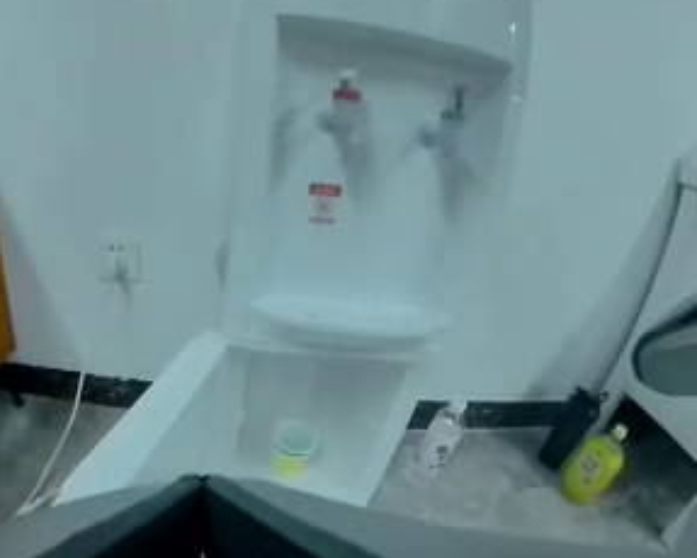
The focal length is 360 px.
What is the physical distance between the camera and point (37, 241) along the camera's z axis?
0.522 meters

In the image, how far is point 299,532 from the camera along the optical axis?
70mm

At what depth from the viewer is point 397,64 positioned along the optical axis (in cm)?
37.0

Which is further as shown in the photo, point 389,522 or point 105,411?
point 105,411

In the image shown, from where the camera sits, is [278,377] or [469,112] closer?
[469,112]

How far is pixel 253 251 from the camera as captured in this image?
373 millimetres

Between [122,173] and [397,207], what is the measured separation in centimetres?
45.9

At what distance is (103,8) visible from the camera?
43.1cm

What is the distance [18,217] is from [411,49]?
2.292ft

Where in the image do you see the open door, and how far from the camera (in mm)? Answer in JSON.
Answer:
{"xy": [146, 428], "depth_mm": 254}

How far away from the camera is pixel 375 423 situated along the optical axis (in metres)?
0.582

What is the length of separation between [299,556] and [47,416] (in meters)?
0.884

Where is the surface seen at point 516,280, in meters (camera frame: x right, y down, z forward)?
(0.375, 0.001, 0.861)

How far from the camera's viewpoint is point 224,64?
529 mm

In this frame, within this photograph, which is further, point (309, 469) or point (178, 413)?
point (309, 469)

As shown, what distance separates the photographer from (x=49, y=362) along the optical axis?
618 mm

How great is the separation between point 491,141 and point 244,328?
340 millimetres

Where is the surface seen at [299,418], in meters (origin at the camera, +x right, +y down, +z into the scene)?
(-0.073, 0.241, 0.615)
